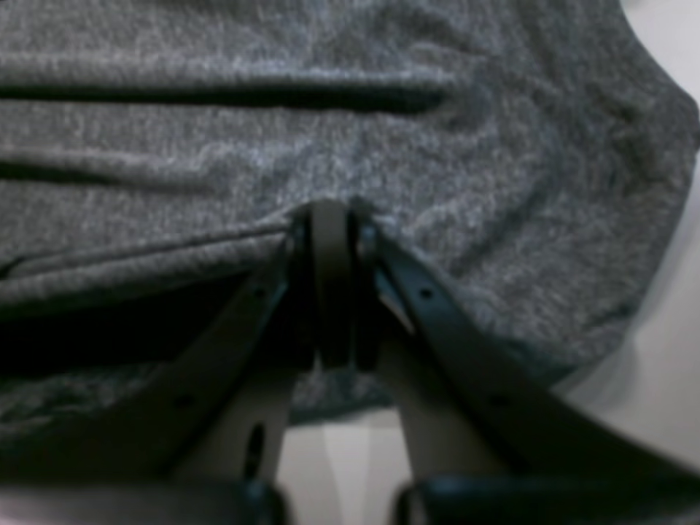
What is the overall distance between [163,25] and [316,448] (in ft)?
0.66

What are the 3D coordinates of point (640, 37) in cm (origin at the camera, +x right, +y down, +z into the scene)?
(13.9, -10.8, 19.0)

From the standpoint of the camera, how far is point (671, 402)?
0.14m

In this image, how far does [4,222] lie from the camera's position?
0.520ft

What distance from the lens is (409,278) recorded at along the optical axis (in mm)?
87

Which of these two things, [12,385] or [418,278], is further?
[12,385]

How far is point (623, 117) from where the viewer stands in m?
0.17

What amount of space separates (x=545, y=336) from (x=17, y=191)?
213 millimetres

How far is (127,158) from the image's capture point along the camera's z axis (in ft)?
0.53

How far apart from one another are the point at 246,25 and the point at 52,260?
137 millimetres

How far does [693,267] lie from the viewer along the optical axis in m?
0.16

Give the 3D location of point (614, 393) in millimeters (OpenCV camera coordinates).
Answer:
(97, 48, 146)

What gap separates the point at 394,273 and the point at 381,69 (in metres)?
0.13

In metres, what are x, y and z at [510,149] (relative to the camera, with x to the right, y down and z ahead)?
(0.069, -0.048, 0.171)

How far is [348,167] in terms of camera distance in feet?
0.56

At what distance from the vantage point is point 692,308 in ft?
0.51

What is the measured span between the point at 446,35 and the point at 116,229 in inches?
6.62

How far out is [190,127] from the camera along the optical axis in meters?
0.17

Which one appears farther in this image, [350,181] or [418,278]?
[350,181]

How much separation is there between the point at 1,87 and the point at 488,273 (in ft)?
0.72

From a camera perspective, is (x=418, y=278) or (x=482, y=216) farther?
(x=482, y=216)
